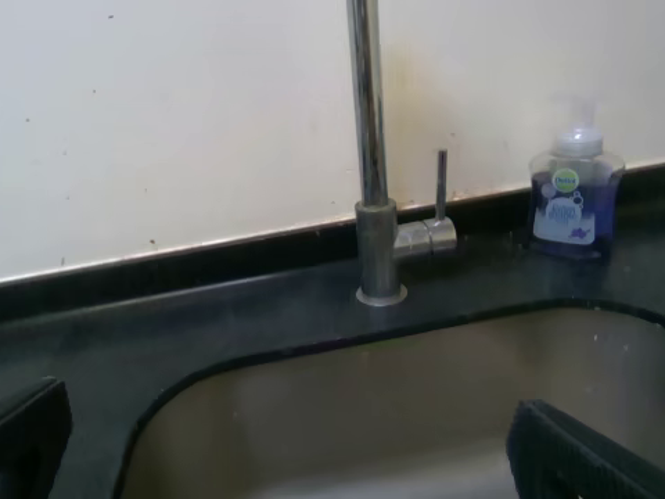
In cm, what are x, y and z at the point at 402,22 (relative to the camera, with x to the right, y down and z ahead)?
(7.0, -23.1, 47.2)

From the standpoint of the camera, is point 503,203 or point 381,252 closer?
point 381,252

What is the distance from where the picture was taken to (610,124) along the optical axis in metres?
0.56

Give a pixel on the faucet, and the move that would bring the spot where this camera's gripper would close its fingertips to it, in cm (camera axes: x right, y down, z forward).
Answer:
(367,167), offset (4.0, -11.0, 31.7)

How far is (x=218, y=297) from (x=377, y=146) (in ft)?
0.77

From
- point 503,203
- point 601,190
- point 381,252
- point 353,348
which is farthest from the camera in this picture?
point 503,203

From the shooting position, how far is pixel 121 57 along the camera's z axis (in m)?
0.43

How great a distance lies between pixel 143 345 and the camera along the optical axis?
1.386ft

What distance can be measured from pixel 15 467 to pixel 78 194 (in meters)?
0.46

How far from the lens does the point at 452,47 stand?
49.2 centimetres

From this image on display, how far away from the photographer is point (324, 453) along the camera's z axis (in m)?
0.43

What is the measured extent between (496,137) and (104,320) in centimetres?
48.6

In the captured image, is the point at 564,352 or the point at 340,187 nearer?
the point at 564,352

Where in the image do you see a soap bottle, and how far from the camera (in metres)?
(568, 194), 0.491 metres

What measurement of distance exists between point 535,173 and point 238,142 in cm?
32.5

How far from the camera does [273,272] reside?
0.53 metres

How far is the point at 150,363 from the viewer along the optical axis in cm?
39.6

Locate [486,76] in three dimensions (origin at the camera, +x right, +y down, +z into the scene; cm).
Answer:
(16.6, -18.7, 51.0)

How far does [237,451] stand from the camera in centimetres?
39.1
